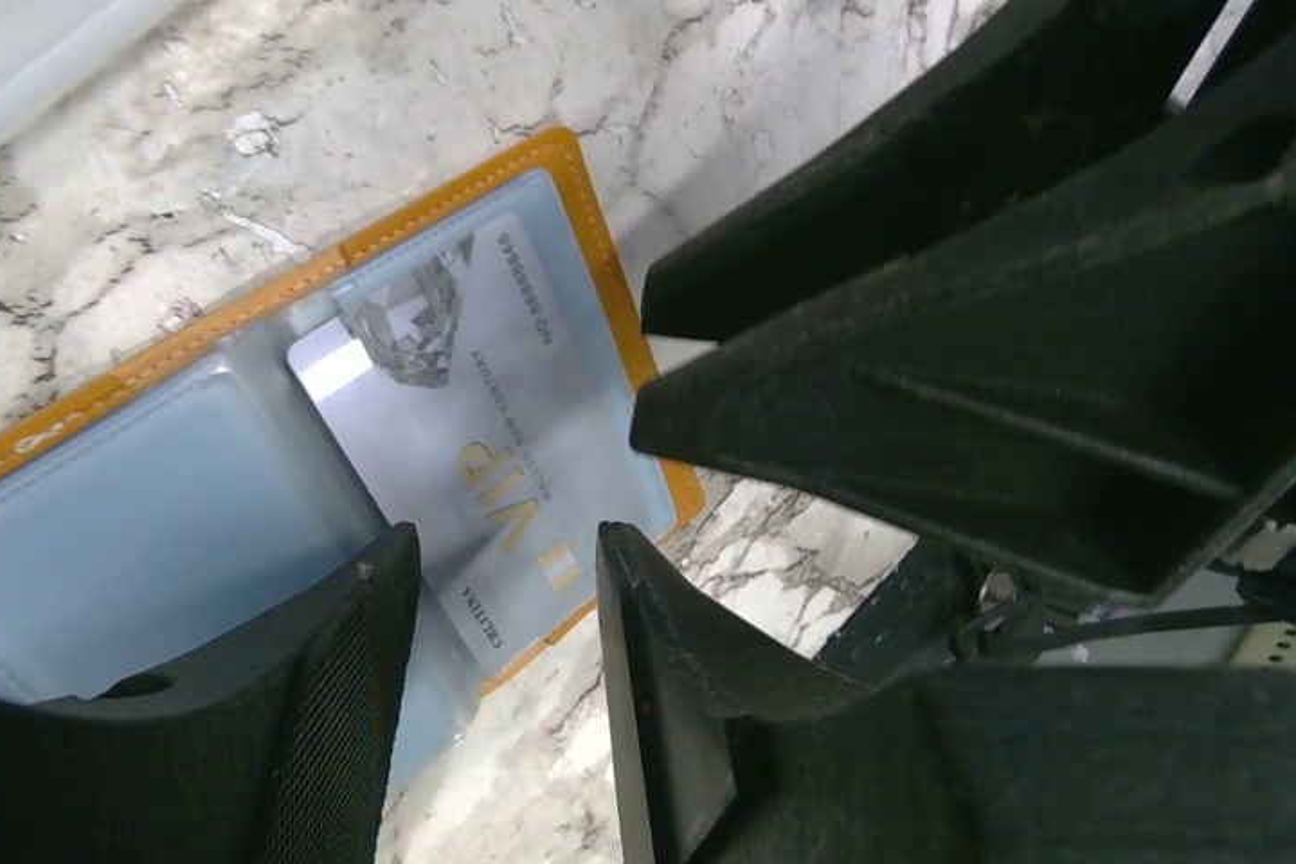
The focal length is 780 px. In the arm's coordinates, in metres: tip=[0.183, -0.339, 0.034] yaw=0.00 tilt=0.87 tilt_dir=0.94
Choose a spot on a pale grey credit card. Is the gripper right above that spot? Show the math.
Pale grey credit card: pixel (456, 391)
Spot straight below the gripper: (466, 518)
Error right in the image ≈ -0.001 m
Error up in the image ≈ 0.027 m
Image right, in the arm's axes = (cos(yaw), sin(yaw)) = (cos(0.00), sin(0.00)) = (1.000, 0.000)
Image up, in the arm's axes = (-sin(yaw), cos(yaw)) = (0.000, 1.000)
Move = error right * image right + error up * image up = -0.001 * (1.000, 0.000) + 0.027 * (0.000, 1.000) = (-0.001, 0.027) m
New position = tip + move = (0.183, -0.339) + (-0.001, 0.027) = (0.182, -0.312) m
Distance to move = sqrt((-0.001)^2 + 0.027^2) = 0.027 m
Lined up (within 0.02 m)? 0.027 >= 0.02, so no
